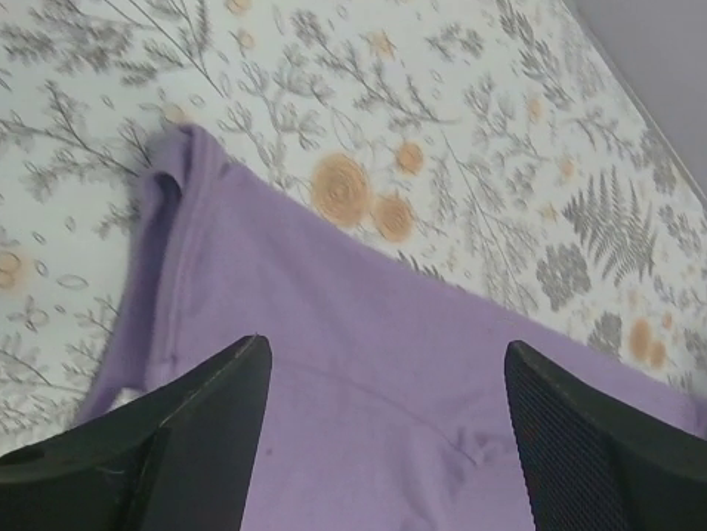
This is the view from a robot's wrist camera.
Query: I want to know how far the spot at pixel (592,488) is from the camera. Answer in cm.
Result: 8 centimeters
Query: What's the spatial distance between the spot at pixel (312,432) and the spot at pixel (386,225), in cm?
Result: 13 centimeters
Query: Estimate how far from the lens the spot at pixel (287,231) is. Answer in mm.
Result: 301 millimeters
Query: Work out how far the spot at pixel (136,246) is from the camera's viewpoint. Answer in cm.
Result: 26 centimeters
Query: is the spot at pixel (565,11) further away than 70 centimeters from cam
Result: No
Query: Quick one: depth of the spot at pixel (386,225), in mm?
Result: 344 millimeters
